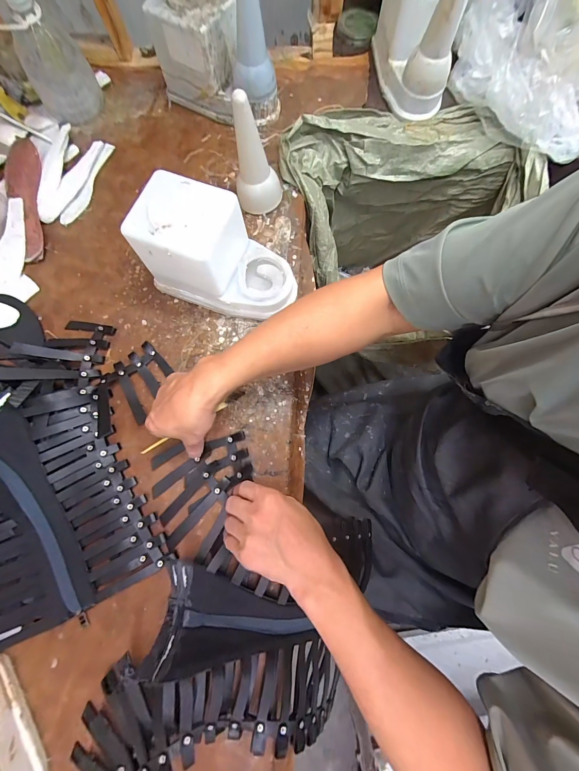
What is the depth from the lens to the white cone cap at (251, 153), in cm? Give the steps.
Opposite edges: (233, 91), (273, 211)
Physical span across the line of sight ≈ 17.7 cm
Span in pixels = √((273 - 233)² + (211 - 91)²) = 126 px
Focal length ≈ 300 px
Distance = focal length × physical span / span in pixels = 300 × 17.7 / 126 = 42.1 cm
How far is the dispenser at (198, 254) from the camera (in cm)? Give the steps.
Opposite edges: (152, 174), (266, 319)
Physical span across the line of sight ≈ 24.6 cm
Span in pixels = √((266 - 152)² + (319 - 174)²) = 184 px
Distance = focal length × physical span / span in pixels = 300 × 24.6 / 184 = 40.1 cm
